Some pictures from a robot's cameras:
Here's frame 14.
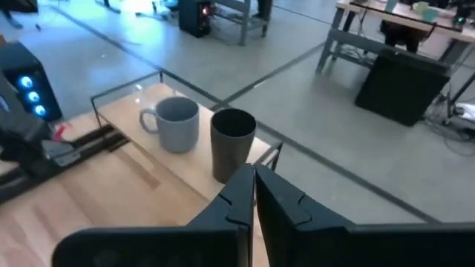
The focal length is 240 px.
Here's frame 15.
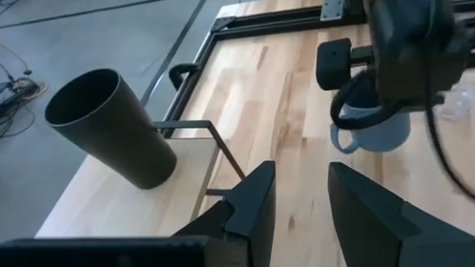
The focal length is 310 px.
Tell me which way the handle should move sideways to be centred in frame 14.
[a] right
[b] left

a

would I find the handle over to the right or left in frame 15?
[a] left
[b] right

b

